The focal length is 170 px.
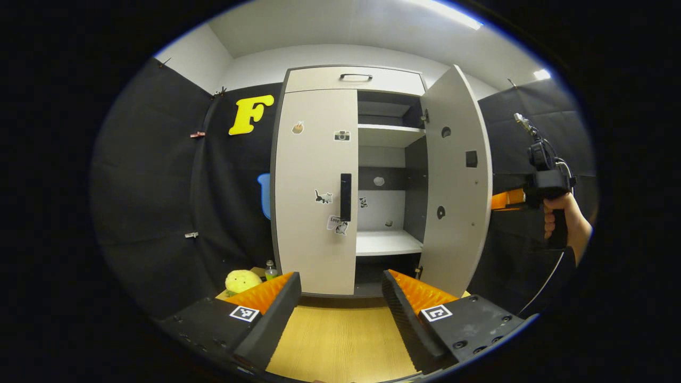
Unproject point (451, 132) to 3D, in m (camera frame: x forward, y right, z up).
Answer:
(0.332, 0.280, 0.174)

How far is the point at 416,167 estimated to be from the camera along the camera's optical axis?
630mm

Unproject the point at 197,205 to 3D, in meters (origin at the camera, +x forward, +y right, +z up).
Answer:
(0.798, -0.902, -0.081)

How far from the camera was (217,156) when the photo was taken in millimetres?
850

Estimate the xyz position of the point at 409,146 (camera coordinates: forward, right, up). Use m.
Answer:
(0.692, 0.313, 0.246)

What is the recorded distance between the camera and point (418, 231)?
0.605 metres

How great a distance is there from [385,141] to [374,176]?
0.201 meters

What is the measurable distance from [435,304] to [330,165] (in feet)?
1.534

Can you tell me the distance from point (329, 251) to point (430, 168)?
0.443 meters

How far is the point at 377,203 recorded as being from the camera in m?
0.799

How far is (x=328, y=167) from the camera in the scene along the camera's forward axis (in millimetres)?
497

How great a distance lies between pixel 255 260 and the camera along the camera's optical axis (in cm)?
93.6

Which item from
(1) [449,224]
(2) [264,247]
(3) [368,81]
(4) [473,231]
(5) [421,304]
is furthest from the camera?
(2) [264,247]

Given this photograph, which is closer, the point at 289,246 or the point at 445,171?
the point at 445,171

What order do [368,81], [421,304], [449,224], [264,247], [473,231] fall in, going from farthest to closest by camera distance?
[264,247], [368,81], [449,224], [473,231], [421,304]

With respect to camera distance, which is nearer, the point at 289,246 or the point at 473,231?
the point at 473,231

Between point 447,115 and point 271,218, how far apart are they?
0.622 metres

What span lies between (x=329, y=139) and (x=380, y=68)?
0.402 m

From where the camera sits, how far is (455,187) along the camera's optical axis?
1.120 feet

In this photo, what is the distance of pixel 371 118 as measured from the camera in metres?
0.763

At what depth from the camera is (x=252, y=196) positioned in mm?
899

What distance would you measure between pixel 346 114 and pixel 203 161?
3.166ft

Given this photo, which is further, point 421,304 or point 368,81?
point 368,81
